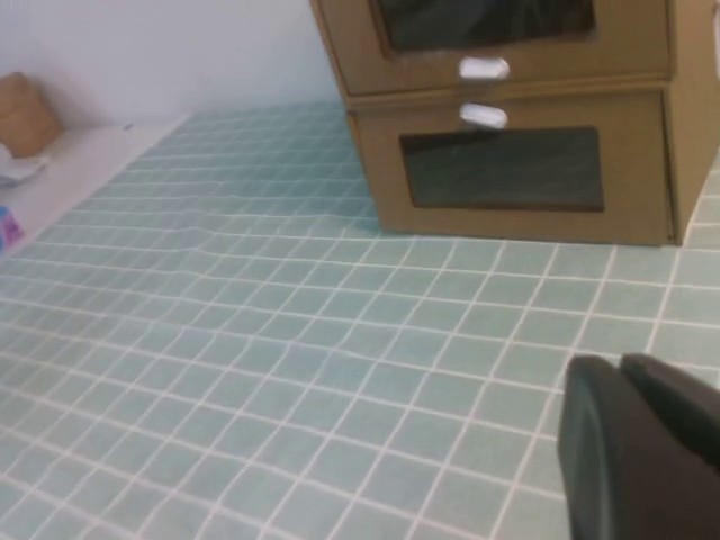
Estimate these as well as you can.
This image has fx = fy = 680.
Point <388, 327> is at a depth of fifty-nine centimetres.
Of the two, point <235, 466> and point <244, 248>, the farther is point <244, 248>.
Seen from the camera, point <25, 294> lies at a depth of ninety-one centimetres.
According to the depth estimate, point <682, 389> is nine centimetres from the camera.
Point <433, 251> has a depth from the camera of sixty-six centimetres.
